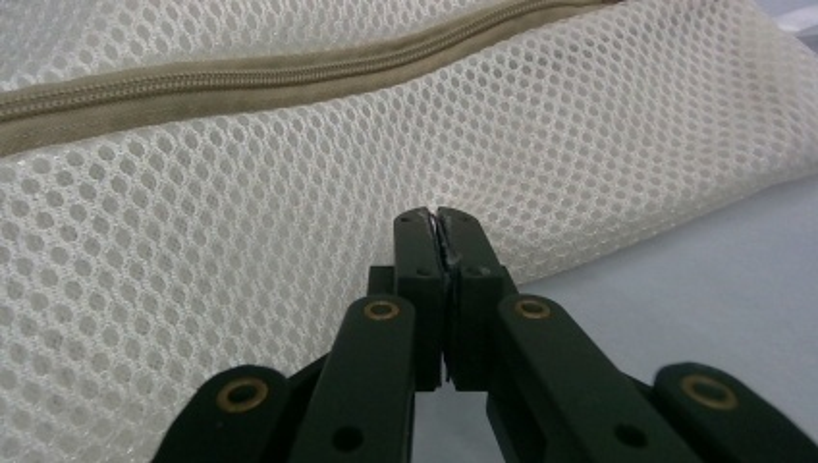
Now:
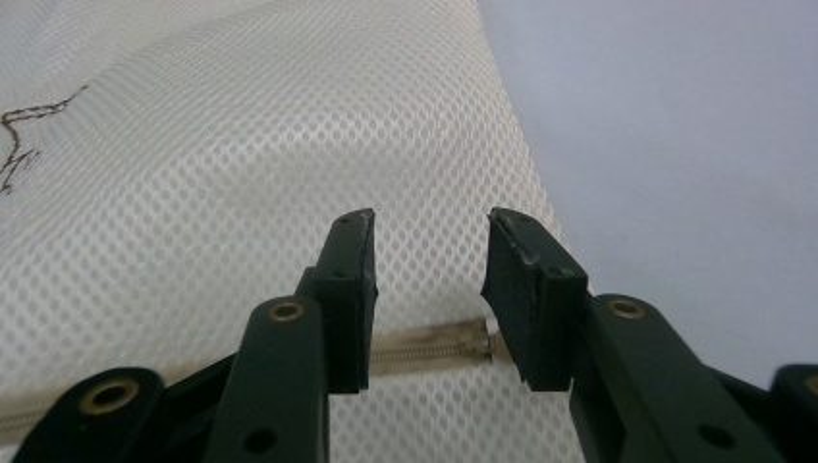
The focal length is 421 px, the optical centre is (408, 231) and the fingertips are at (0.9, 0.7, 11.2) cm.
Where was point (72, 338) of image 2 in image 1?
[84, 67]
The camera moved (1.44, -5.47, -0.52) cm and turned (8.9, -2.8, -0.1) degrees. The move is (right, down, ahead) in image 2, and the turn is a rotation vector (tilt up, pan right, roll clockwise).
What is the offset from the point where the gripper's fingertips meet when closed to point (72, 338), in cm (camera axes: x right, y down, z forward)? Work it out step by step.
Match in image 1: (84, 67)
Lens distortion: small
Without the rotation = (84, 67) rotated by (-8.9, 2.8, 0.1) degrees = (129, 142)
Parallax in y = 142 − 338 = -196 px
Pixels from centre = 142 − 231 = -89 px
Depth = (focal length × move down − pixels from centre × move ahead) / parallax = (421 × (-5.47) − (-89) × (-0.52)) / (-196) = (-2302.87 − 46.28) / (-196) = -2349.15 / (-196) = 12.0 cm
Right of the camera = (x − centre x) × depth / focal length = (72 − 408) × 12.0 / 421 = -9.6 cm
Down from the camera = (y − centre y) × depth / focal length = (338 − 231) × 12.0 / 421 = 3.0 cm
From the fingertips = (right, down, depth) − fingertips = (-9.6, 3.0, 12.0) − (0.9, 0.7, 11.2) = (-10.5, 2.3, 0.8) cm
Between the fingers? no
